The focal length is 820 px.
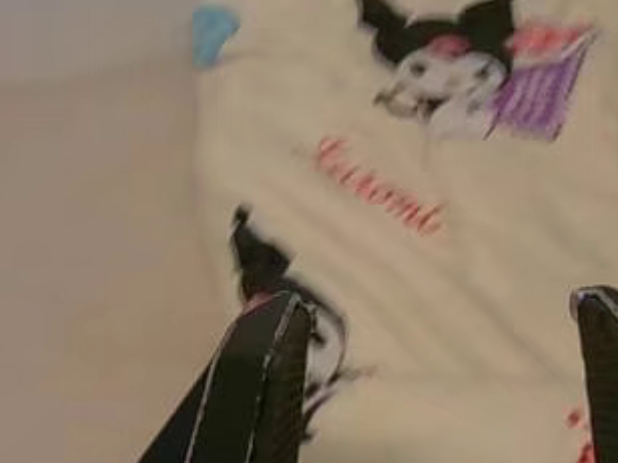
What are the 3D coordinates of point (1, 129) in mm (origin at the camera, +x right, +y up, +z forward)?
(-330, 110, 932)

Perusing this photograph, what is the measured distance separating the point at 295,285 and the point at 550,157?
0.937ft

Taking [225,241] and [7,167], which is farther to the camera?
[7,167]

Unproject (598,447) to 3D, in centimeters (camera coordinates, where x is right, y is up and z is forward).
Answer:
(3.7, -2.8, 10.2)

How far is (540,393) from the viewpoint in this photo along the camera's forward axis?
1.544ft

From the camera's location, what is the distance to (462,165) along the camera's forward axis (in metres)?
0.746

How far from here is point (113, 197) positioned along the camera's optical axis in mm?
805

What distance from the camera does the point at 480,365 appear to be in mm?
572

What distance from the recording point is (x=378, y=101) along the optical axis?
2.681 ft

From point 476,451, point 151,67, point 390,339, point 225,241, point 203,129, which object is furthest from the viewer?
point 151,67

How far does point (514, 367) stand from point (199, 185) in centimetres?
33.1

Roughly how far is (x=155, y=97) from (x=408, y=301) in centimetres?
44.1

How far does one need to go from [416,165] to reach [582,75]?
0.215 meters

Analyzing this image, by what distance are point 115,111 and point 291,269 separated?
1.248 feet

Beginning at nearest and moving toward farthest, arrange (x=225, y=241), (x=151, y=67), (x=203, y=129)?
1. (x=225, y=241)
2. (x=203, y=129)
3. (x=151, y=67)

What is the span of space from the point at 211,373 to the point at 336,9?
87.1 centimetres

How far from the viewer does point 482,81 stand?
0.833m

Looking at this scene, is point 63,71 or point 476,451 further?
point 63,71

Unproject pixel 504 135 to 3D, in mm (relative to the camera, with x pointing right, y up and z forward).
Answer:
(186, 91, 774)

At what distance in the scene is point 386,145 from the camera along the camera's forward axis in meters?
0.769

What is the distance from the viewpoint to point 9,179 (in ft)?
2.826

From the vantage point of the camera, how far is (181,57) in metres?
0.985
